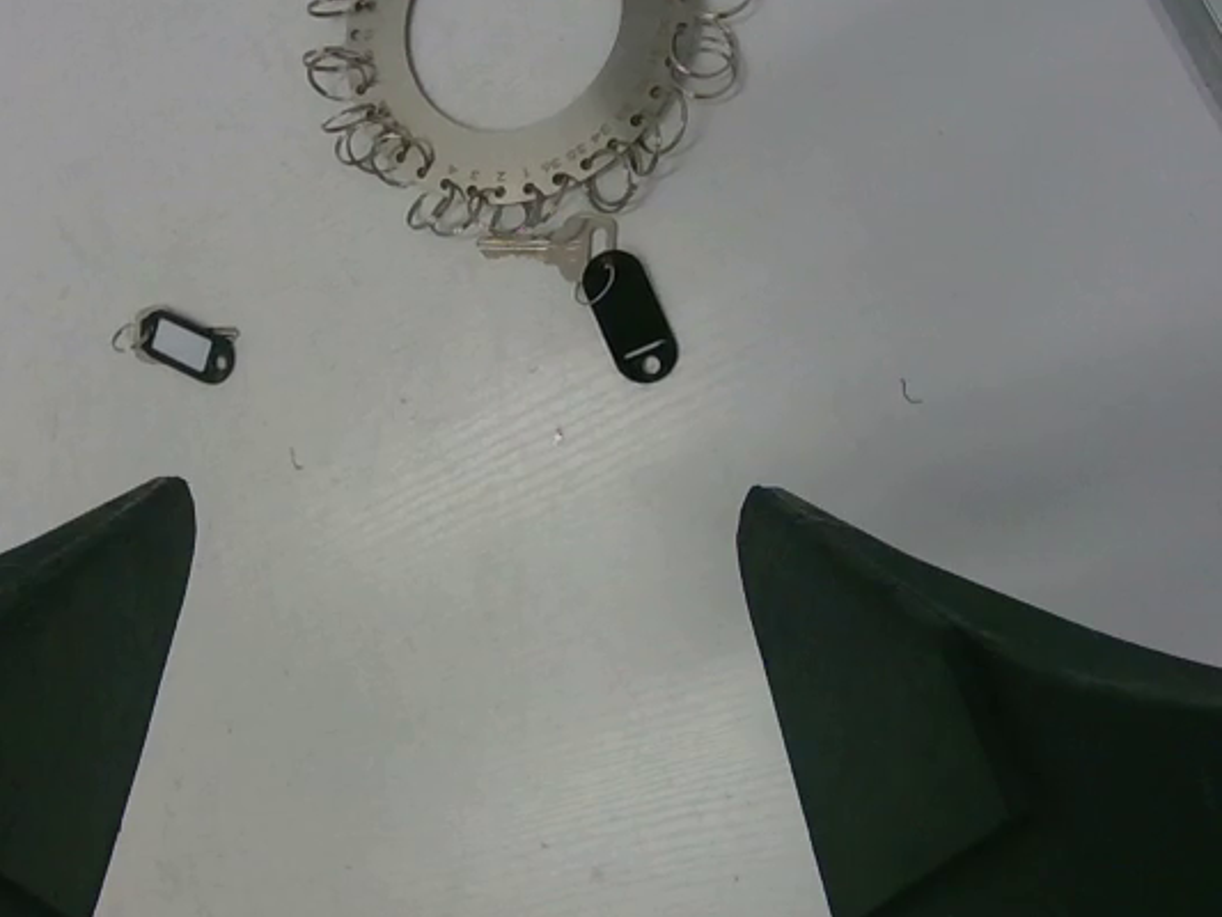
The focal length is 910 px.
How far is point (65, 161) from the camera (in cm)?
41.5
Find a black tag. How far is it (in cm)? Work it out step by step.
Position in the image: (617, 287)
Endpoints: (602, 256), (659, 379)
Apparent size = √((659 − 602)² + (379 − 256)²) = 136 px
Actual size ≈ 4.7 cm
Depth = focal length × actual size ÷ apparent size = 910 × 4.7 ÷ 136 = 31.4 cm
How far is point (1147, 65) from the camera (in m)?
0.263
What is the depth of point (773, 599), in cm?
13.1
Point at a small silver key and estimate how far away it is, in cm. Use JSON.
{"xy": [567, 248], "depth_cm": 32.6}
